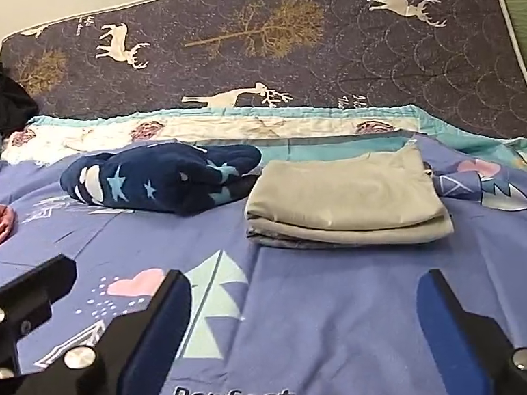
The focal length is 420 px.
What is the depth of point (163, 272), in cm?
44.6
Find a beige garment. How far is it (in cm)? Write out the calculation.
Position in the image: (371, 197)
Edges: (245, 214), (434, 191)
Size in the image = √((434 - 245)² + (214 - 191)²) = 190 px
Actual size ≈ 22.6 cm
Depth = focal length · actual size / size in the image = 420 · 22.6 / 190 = 50.0 cm
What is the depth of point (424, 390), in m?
0.28
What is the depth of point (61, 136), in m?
1.13
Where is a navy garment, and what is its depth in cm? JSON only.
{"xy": [185, 179], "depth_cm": 56.5}
